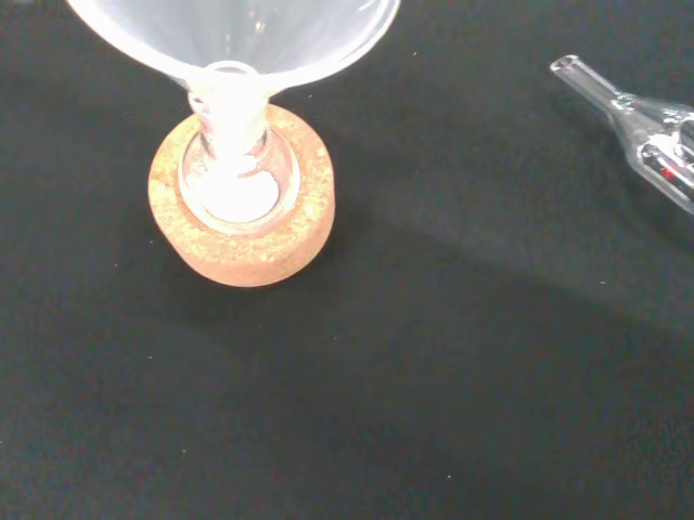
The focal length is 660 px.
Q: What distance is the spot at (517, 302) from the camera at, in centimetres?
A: Depth: 30.0 cm.
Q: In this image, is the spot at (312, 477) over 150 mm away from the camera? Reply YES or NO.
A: YES
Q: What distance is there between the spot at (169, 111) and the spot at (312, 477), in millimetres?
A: ~188 mm
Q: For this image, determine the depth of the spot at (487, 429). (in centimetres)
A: Maybe 28.3 cm.
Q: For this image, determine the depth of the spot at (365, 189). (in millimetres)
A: It's 317 mm away.
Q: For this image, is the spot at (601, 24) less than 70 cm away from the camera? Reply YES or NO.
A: YES
